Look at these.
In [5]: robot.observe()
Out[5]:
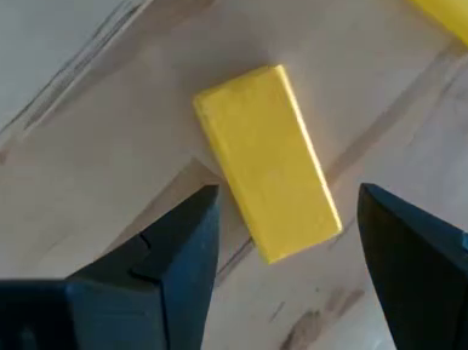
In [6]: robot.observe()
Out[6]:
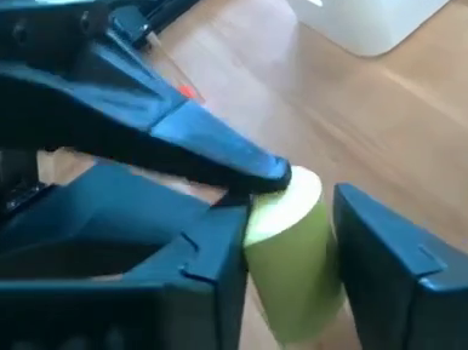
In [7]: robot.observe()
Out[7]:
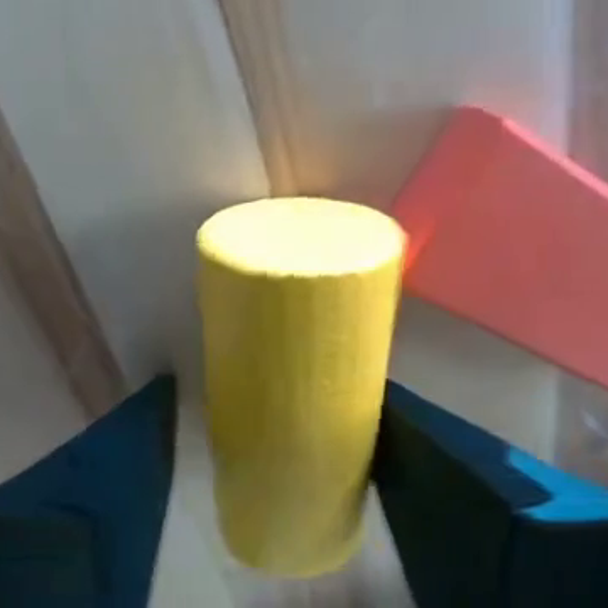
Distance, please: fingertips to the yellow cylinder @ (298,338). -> Approximately 4.0 centimetres.
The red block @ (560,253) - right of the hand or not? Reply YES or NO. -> YES.
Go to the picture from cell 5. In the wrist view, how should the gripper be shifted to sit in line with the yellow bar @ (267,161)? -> Left: 0.7 centimetres / up: 0.4 centimetres.
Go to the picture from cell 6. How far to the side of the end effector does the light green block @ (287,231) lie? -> Left: 0.3 centimetres.
